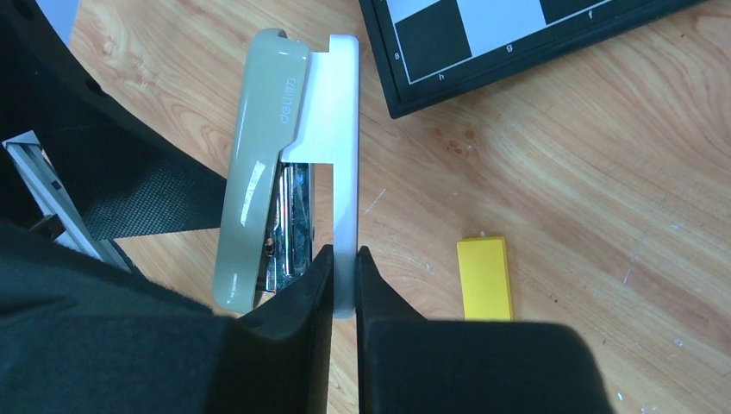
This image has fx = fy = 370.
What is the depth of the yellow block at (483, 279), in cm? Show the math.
Physical size ≈ 2.5 cm
Endpoints: (461, 282), (508, 277)
Size in the image = √((508 - 461)² + (282 - 277)²) = 47 px
Distance from the camera = focal length · physical size / size in the image = 370 · 2.5 / 47 = 19.7 cm
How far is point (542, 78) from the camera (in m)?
0.195
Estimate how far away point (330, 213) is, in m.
0.262
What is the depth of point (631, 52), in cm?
17.7
